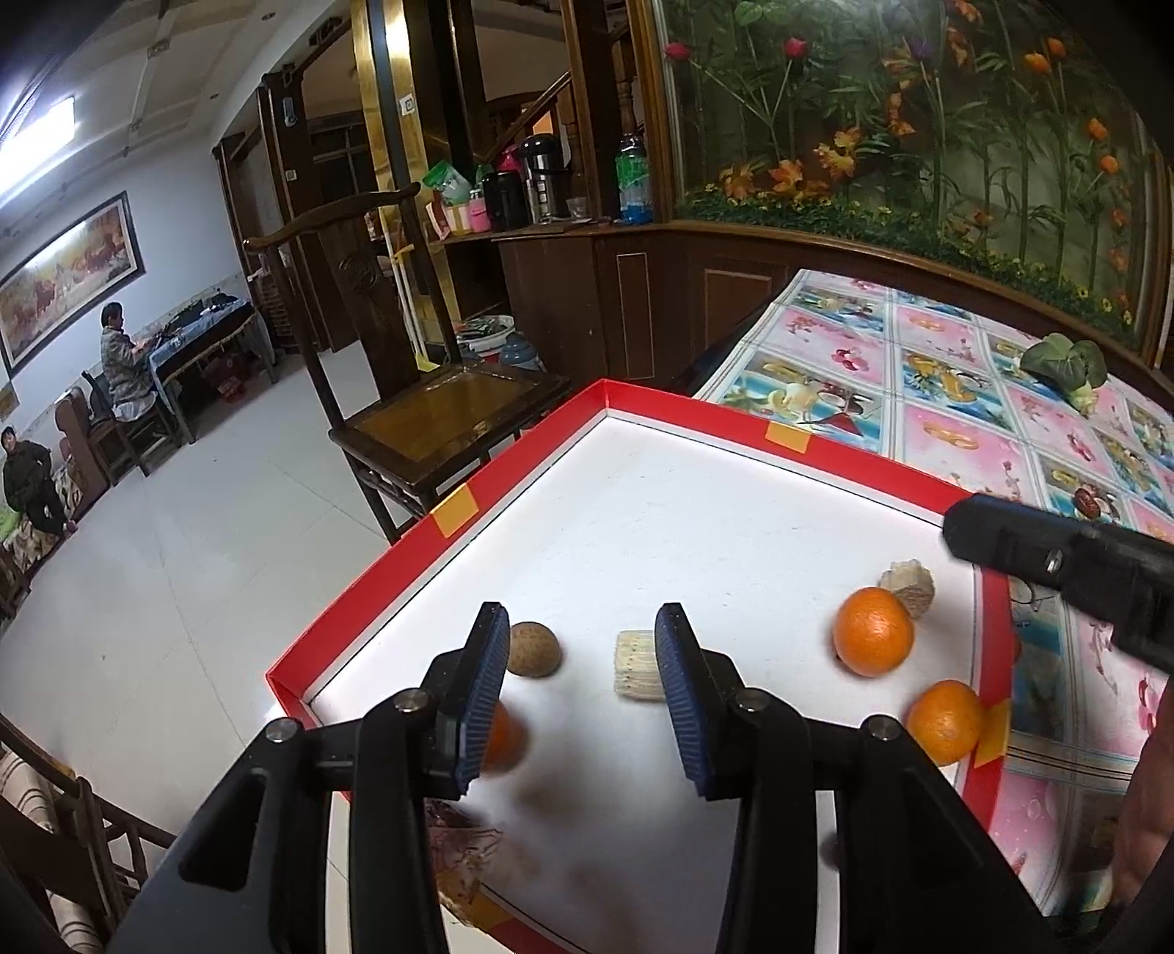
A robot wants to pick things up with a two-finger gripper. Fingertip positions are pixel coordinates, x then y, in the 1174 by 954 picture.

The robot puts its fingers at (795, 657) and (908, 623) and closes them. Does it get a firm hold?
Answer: Yes

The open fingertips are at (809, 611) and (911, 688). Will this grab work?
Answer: Yes

